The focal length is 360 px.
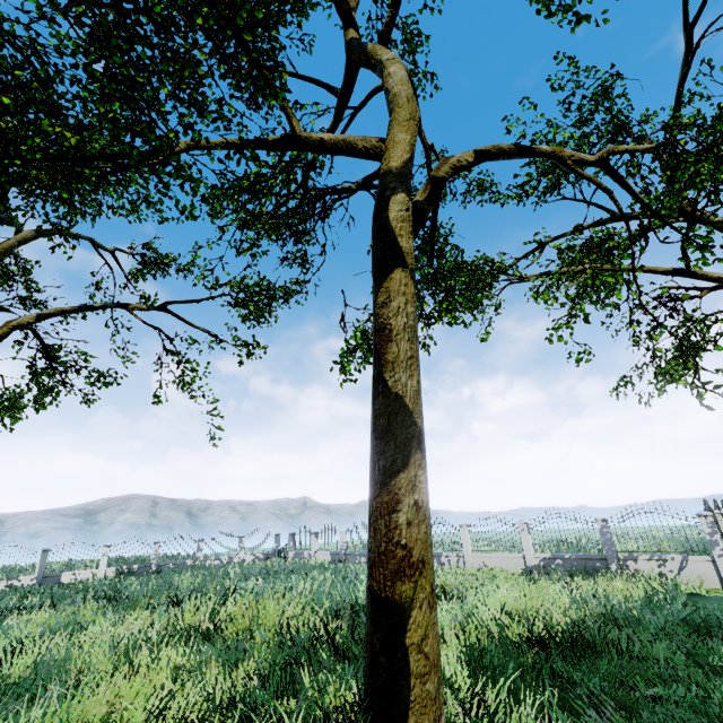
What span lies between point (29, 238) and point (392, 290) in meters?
24.0

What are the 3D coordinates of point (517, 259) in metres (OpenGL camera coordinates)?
(13.73, 8.97, -31.72)

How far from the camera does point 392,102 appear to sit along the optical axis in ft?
25.5

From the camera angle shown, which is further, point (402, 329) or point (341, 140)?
point (341, 140)

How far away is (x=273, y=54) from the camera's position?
14.4m

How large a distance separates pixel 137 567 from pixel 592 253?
1202 inches

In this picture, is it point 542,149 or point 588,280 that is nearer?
point 542,149

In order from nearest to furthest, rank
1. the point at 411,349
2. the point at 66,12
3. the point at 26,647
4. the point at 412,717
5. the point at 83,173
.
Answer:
1. the point at 412,717
2. the point at 411,349
3. the point at 66,12
4. the point at 26,647
5. the point at 83,173

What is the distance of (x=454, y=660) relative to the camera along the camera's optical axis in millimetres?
5992

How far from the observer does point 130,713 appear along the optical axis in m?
5.20

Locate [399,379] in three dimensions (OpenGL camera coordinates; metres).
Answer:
(0.54, -0.25, -5.15)

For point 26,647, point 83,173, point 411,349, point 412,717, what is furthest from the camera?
point 83,173

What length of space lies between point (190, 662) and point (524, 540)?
14553 mm

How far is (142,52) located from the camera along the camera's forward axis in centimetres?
654

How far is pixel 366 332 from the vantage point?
12.6m

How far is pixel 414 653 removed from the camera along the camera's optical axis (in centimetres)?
408

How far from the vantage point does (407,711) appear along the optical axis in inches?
153

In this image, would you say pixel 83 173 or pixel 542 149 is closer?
pixel 542 149

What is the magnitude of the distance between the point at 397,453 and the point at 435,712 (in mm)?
2803

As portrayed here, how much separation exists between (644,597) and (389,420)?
10.2 m

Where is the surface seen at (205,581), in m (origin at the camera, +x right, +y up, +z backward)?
(-7.51, -10.54, -17.34)

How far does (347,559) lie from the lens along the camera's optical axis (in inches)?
958

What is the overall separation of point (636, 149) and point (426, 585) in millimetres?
13022
